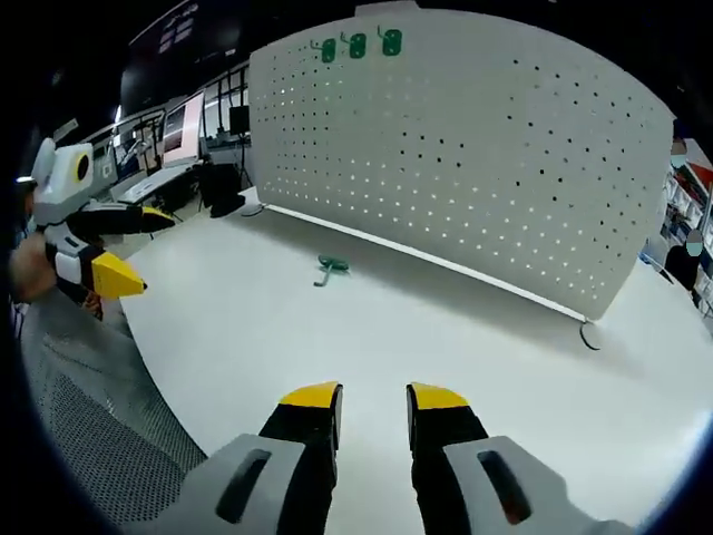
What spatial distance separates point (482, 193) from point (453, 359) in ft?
0.660

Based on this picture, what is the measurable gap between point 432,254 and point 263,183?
387mm

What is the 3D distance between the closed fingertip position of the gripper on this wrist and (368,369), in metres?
0.091

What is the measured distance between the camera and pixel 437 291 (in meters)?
0.302

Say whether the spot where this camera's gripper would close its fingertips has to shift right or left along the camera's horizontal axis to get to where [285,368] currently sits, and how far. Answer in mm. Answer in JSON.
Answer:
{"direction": "left", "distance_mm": 93}

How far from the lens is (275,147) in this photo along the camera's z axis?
0.383 metres

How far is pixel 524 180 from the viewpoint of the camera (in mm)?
223

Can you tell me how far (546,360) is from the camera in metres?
0.211

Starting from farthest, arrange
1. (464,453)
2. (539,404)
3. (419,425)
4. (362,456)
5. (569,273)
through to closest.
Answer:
(569,273) > (539,404) > (362,456) > (419,425) > (464,453)

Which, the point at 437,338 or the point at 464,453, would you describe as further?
the point at 437,338

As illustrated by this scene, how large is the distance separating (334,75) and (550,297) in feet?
1.504

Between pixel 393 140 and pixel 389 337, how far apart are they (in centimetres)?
24.8

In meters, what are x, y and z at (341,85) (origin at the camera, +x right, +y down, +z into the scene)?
(-0.042, -0.273, 0.260)

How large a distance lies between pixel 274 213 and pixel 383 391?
1.400 ft

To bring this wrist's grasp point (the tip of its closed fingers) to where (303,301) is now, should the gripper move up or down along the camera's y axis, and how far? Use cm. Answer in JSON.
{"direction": "up", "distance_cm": 2.2}

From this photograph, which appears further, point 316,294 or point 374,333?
point 316,294

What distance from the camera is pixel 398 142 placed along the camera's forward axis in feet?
0.912

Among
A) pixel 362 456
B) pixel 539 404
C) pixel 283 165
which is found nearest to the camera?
pixel 362 456

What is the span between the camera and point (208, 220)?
0.453m

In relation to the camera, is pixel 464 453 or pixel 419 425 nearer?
pixel 464 453

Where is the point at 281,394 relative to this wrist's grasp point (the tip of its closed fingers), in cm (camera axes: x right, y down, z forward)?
(-9.2, 5.3, 5.4)

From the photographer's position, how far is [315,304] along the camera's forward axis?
27.3 cm

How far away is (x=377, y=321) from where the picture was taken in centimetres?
25.8

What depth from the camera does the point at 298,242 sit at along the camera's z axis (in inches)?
14.97

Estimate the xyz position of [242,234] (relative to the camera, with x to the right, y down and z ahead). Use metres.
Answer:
(-0.244, -0.074, 0.397)

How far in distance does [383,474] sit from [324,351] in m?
0.131

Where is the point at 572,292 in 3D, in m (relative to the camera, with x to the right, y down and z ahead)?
(0.294, 0.028, 0.250)
